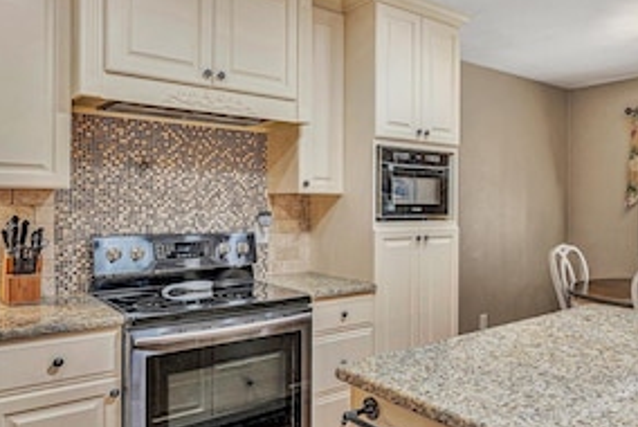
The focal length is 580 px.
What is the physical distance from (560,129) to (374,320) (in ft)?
9.90

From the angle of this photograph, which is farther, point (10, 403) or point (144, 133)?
point (144, 133)

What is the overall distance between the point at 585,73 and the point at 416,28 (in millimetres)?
2117

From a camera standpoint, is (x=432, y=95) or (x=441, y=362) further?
(x=432, y=95)

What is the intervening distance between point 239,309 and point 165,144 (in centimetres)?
92

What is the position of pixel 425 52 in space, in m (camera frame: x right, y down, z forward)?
(0.59, -0.87, 3.05)

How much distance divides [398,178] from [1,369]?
1855mm

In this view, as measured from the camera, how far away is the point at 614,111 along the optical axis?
4.55 metres

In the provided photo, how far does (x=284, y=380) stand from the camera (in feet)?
8.30

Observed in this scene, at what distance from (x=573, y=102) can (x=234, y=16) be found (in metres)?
3.49

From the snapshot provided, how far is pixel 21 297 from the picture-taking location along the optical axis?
2.38 meters

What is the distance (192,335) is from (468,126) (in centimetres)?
273

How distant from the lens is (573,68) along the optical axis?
425 centimetres

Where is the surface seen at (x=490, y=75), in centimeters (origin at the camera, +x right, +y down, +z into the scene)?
(136, -108, 434)

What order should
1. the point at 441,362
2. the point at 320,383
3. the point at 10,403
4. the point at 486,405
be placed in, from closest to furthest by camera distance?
1. the point at 486,405
2. the point at 441,362
3. the point at 10,403
4. the point at 320,383

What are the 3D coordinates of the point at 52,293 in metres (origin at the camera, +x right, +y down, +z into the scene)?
(-1.07, 0.32, 2.55)

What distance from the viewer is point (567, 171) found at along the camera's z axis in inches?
193

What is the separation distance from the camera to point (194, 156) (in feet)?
9.47

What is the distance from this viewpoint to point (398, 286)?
2948 millimetres

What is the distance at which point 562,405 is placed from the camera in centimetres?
111

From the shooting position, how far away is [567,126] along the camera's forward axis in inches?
193

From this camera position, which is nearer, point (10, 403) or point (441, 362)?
point (441, 362)

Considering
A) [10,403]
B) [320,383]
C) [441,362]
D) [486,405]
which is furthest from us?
[320,383]
